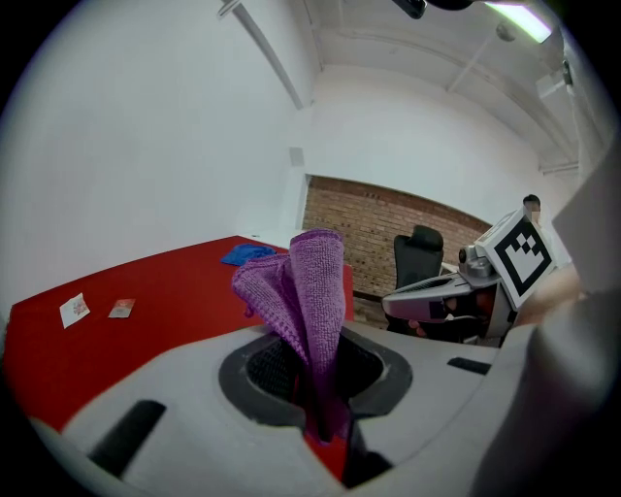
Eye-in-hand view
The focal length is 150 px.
Say which is nearer to the lens: the purple cloth at <305, 290> or the spot at pixel <372, 305>.
The purple cloth at <305, 290>.
Is the spot at pixel <181, 309> or is the spot at pixel <309, 115> the farther one from the camera?
The spot at pixel <309, 115>.
Give the depth of the spot at pixel <186, 182> relative to the camera. No need to be exact.
Approximately 52 centimeters.
Going by depth from the camera, is the spot at pixel <194, 251> the nearer one relative to the spot at pixel <435, 271>? (Y/N)
Y.
Checking: how far is the spot at pixel <214, 289> from my camera right now? No need to be exact.
Approximately 38 centimeters.
What is the true 3D distance from the spot at pixel <309, 115> to the purple cloth at <305, 290>? No need to be exact.
Approximately 218 centimeters.
Compute the norm of the vector from the spot at pixel <181, 309> to the spot at pixel <372, 305>. No need to be exact.
Approximately 201 centimeters.
